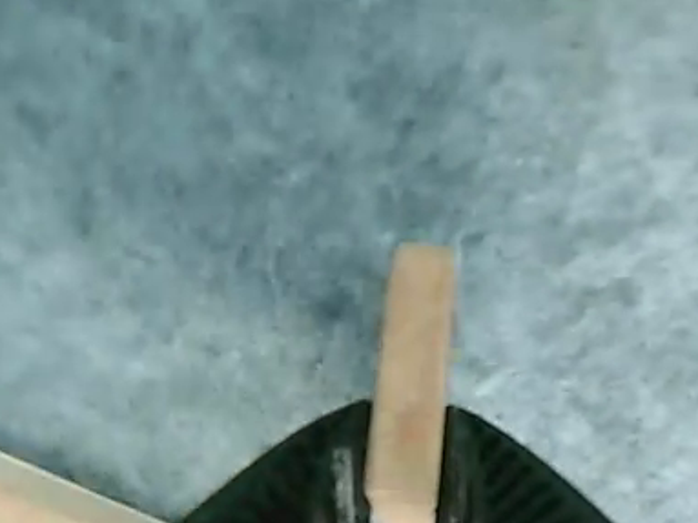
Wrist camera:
camera-to-surface at (237, 403) distance	14.2 centimeters.
camera depth of the surface at (296, 137)	12.6 centimeters.
sensor-to-surface at (365, 64) distance	12.1 centimeters.
the surface at (418, 174) ↔ the surface at (237, 403) distance	5.1 centimeters.
distance the surface at (325, 511) to the surface at (605, 241)	5.9 centimeters.
camera depth of the surface at (418, 174)	12.5 centimeters.
